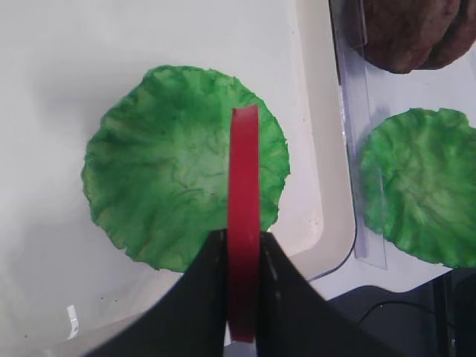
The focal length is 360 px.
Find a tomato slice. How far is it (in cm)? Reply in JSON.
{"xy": [245, 246], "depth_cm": 9.6}
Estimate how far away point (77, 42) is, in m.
0.198
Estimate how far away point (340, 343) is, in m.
0.061
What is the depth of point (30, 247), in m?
0.193
